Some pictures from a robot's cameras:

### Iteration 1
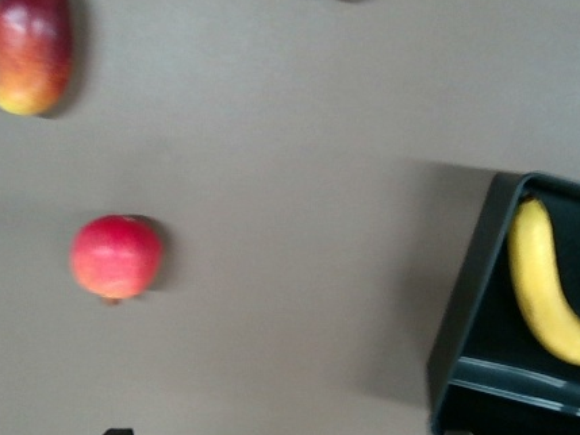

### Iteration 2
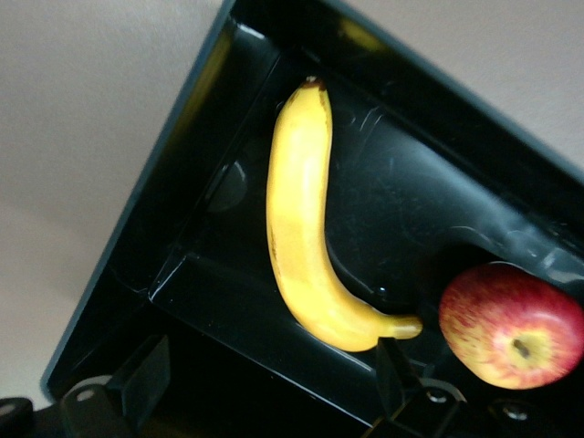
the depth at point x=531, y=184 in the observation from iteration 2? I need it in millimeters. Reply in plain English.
About 191 millimetres.
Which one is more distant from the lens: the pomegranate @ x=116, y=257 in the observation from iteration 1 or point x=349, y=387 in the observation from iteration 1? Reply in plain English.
Point x=349, y=387 in the observation from iteration 1 lies farther out.
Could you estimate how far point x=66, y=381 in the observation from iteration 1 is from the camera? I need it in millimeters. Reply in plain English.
Depth: 583 millimetres.
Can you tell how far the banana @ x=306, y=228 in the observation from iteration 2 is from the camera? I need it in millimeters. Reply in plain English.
212 millimetres, roughly.
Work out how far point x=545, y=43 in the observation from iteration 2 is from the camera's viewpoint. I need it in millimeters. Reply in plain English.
Maybe 212 millimetres.
